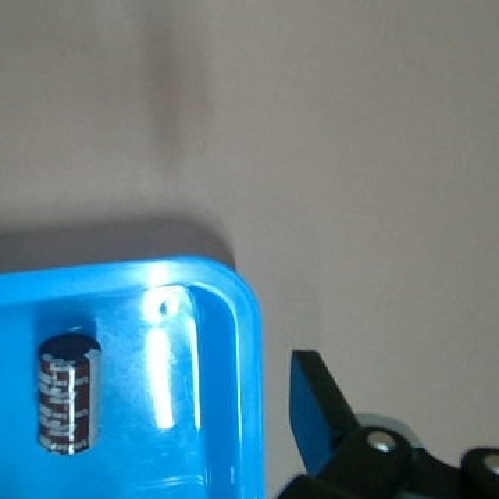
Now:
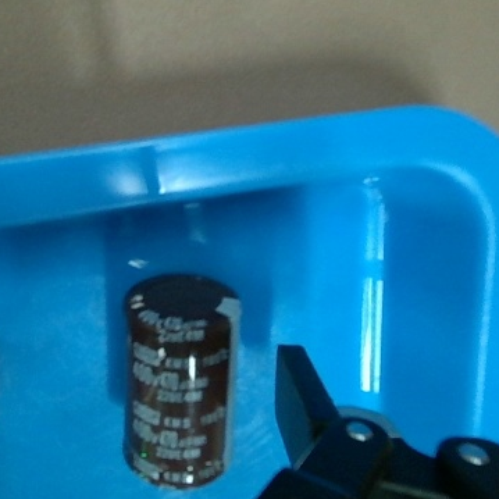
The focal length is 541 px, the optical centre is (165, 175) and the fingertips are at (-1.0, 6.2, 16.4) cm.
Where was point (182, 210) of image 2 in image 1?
[72, 303]
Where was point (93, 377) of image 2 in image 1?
[25, 392]
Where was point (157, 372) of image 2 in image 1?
[50, 387]
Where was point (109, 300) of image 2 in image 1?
[34, 347]
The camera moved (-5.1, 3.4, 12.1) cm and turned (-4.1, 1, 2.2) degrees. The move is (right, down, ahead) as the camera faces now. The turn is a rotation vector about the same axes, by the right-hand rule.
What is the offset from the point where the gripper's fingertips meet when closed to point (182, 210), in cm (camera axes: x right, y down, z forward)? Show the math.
Same point in image 1: (72, 303)
Lens distortion: small
With the camera's turn undone = (72, 303) rotated by (4.1, -1, -2.2) degrees = (68, 267)
Disparity in x = 68 - 182 = -114 px
Pixels from centre = 68 - 165 = -97 px
Depth = (focal length * move right - pixels from centre * move ahead) / disparity = (541 * (-5.1) - (-97) * 12.1) / (-114) = (-2759.1 - (-1173.7)) / (-114) = -1585.4 / (-114) = 13.9 cm
Right of the camera = (x - centre x) * depth / focal length = (182 - 165) * 13.9 / 541 = 0.4 cm
Down from the camera = (y - centre y) * depth / focal length = (210 - 175) * 13.9 / 541 = 0.9 cm
From the fingertips = (right, down, depth) - fingertips = (0.4, 0.9, 13.9) - (-1.0, 6.2, 16.4) = (1.4, -5.3, -2.5) cm
Between the fingers? no
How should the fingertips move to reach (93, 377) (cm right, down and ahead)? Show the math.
Same point in image 1: (25, 392)
Lens distortion: small
With the camera's turn undone = (25, 392) rotated by (4.1, -1, -2.2) degrees = (26, 354)
Disparity in x = 26 - 93 = -67 px
Pixels from centre = 26 - 165 = -139 px
Depth = (focal length * move right - pixels from centre * move ahead) / disparity = (541 * (-5.1) - (-139) * 12.1) / (-67) = (-2759.1 - (-1681.9)) / (-67) = -1077.2 / (-67) = 16.1 cm
Right of the camera = (x - centre x) * depth / focal length = (93 - 165) * 16.1 / 541 = -2.1 cm
Down from the camera = (y - centre y) * depth / focal length = (377 - 175) * 16.1 / 541 = 6.0 cm
From the fingertips = (right, down, depth) - fingertips = (-2.1, 6.0, 16.1) - (-1.0, 6.2, 16.4) = (-1.1, -0.2, -0.3) cm
Between the fingers? yes
